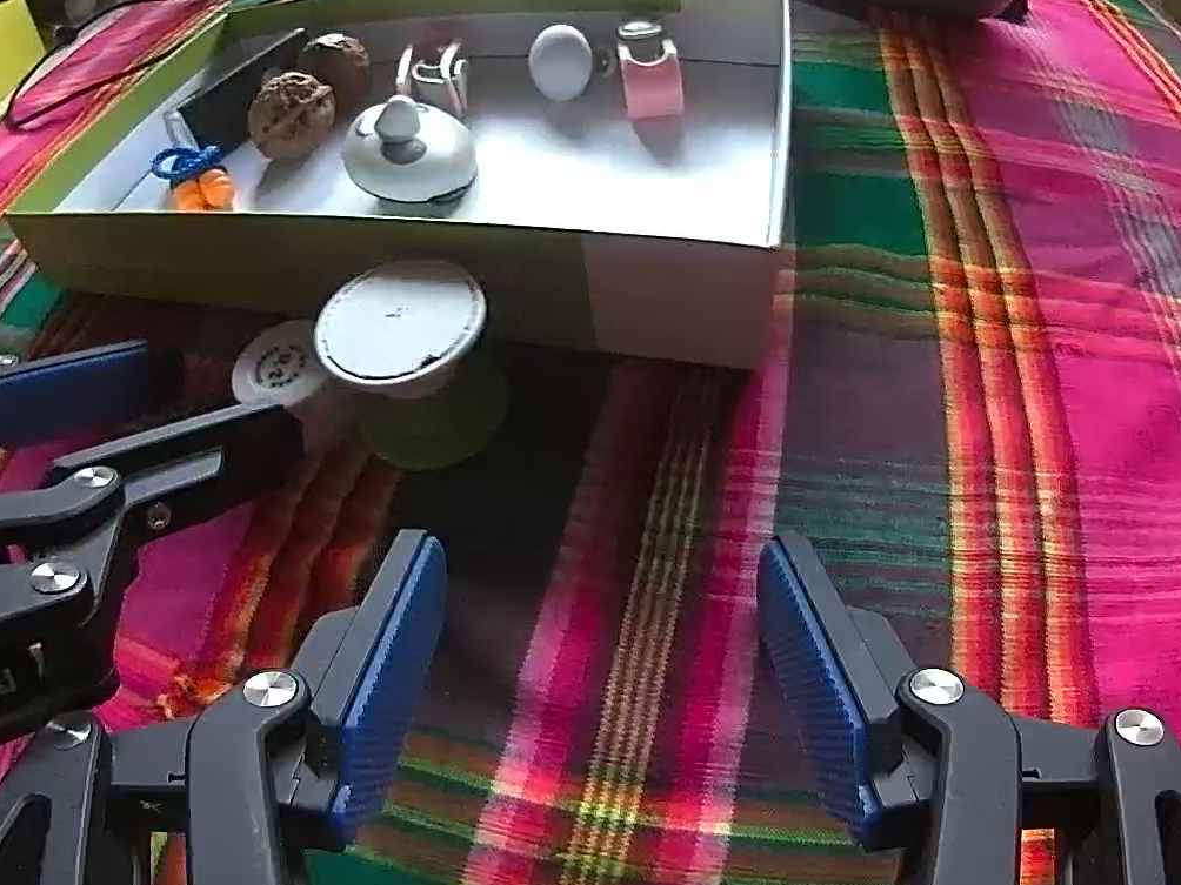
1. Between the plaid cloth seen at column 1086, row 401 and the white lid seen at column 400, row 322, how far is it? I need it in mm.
Approx. 154 mm.
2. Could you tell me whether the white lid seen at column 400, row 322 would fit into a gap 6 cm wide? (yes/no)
Yes.
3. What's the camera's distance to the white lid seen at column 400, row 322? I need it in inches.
Approx. 5.3 in.
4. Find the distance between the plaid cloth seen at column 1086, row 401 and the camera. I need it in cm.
Approx. 14.2 cm.
